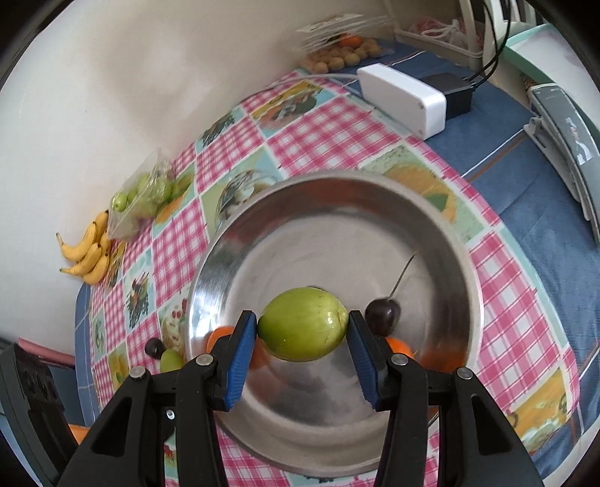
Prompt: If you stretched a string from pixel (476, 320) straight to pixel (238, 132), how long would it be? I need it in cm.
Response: 38.8 cm

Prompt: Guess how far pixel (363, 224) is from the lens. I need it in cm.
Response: 18.0 cm

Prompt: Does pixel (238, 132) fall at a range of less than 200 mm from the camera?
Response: No

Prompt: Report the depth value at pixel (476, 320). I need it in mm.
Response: 98 mm

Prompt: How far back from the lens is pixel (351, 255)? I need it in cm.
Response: 18.0 cm

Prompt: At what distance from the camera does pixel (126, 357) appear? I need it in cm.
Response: 28.6 cm

